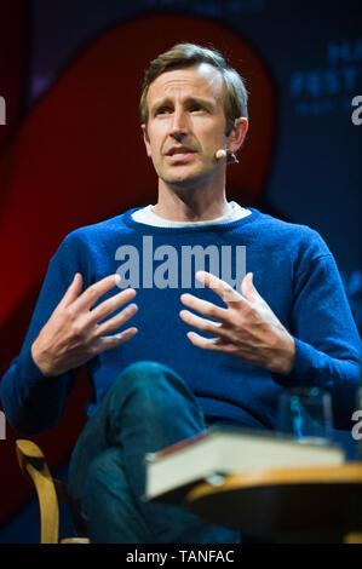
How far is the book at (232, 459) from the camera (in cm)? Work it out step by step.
Endpoints: (145, 497), (344, 452)
Actual size ≈ 30.3 cm
Size in pixels = √((344 - 145)² + (497 - 452)²) = 204 px
Focal length ≈ 3150 px
Depth = focal length · actual size / size in pixels = 3150 · 30.3 / 204 = 467.9 cm
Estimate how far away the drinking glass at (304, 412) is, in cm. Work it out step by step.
Endpoints: (277, 418), (332, 418)
Actual size ≈ 8.5 cm
Size in pixels = 332 - 277 = 55 px
Depth = focal length · actual size / size in pixels = 3150 · 8.5 / 55 = 486.8 cm
